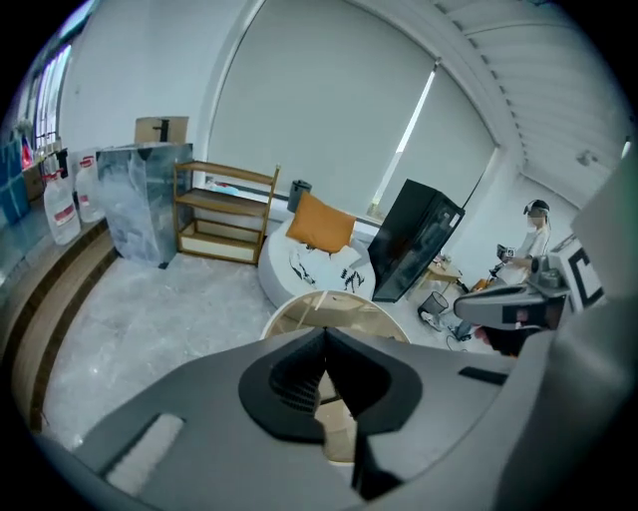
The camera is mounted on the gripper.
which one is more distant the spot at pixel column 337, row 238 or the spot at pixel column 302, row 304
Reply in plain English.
In this photo, of the spot at pixel column 337, row 238 and the spot at pixel column 302, row 304, the more distant one is the spot at pixel column 337, row 238.
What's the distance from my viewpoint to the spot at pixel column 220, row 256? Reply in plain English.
The depth of the spot at pixel column 220, row 256 is 103.7 cm.
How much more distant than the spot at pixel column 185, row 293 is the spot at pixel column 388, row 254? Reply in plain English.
The depth gap between the spot at pixel column 185, row 293 and the farther spot at pixel column 388, row 254 is 41.6 cm.
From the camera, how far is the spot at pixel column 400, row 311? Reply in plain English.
By my estimate, the spot at pixel column 400, row 311 is 134.4 cm from the camera.
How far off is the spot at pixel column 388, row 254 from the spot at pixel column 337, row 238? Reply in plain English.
The estimated distance from the spot at pixel column 388, row 254 to the spot at pixel column 337, row 238 is 43.7 cm.
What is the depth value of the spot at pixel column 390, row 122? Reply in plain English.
Relative to the camera, the spot at pixel column 390, row 122 sits at a depth of 107.2 cm.
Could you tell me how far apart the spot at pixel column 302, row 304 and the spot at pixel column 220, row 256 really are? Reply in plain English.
The real-world distance between the spot at pixel column 302, row 304 and the spot at pixel column 220, row 256 is approximately 84.7 cm.
